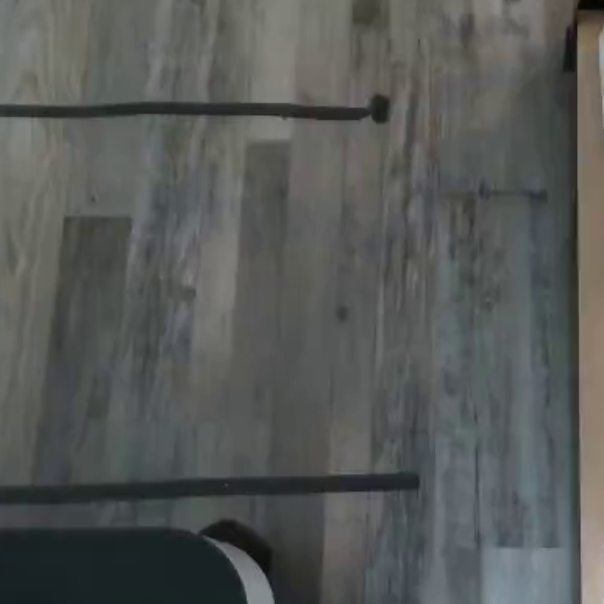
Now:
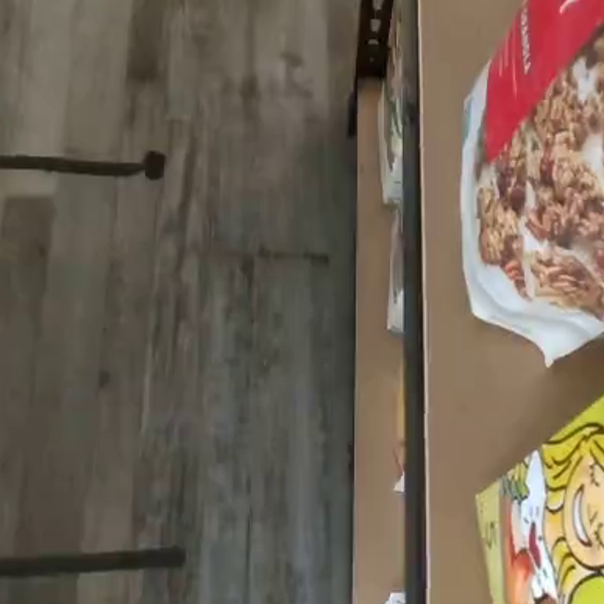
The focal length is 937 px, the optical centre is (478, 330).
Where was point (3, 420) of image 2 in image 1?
[255, 351]
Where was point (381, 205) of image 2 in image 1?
[603, 140]
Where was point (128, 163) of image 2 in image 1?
[356, 107]
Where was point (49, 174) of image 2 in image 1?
[285, 120]
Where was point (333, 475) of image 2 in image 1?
[555, 409]
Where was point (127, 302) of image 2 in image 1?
[359, 241]
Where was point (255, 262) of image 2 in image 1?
[476, 202]
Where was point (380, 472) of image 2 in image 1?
out of view
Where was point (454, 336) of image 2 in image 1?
out of view
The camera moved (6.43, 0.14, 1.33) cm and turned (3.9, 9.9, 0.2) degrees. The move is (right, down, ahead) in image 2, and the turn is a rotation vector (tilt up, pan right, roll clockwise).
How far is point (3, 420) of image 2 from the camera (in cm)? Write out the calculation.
Same point in image 1: (255, 351)
Lens distortion: too large to triangulate
Estimated depth ≈ 100.2 cm
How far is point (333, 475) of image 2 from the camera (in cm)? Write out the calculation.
Same point in image 1: (555, 409)
Lens distortion: small
Corrected for the turn = (555, 409) rotated by (-3.9, -9.9, -0.2) degrees = (393, 474)
Shift in x = 393 - 333 = 60 px
Pixels from centre = 393 - 478 = -85 px
Depth = (focal length × move right - pixels from centre × move ahead) / shift = (937 × 6.43 - (-85) × 1.33) / 60 = (6024.91 - (-113.05)) / 60 = 6137.96 / 60 = 102.3 cm
